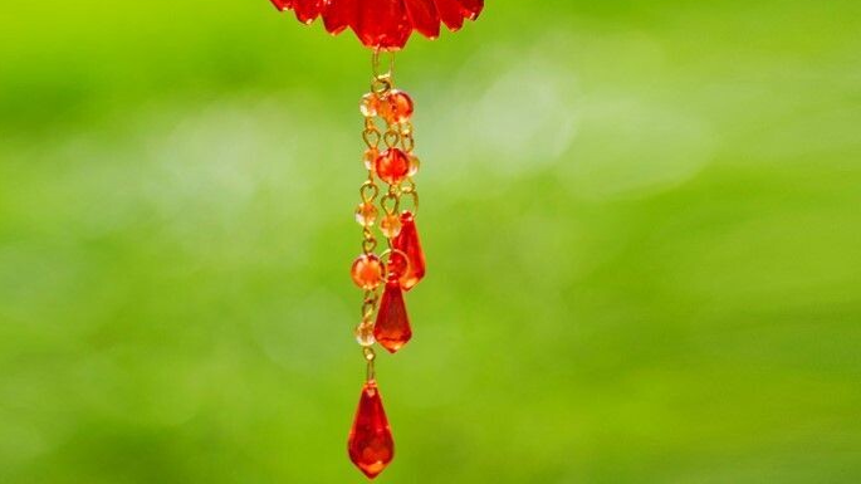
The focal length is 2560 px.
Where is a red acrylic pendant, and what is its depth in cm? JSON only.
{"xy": [371, 434], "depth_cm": 66.5}
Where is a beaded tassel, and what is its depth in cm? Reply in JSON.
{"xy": [386, 263], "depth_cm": 66.7}
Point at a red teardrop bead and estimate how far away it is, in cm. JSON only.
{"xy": [410, 252], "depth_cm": 67.1}
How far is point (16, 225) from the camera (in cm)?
82.7
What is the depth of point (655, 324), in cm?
76.9
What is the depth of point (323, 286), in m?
0.798
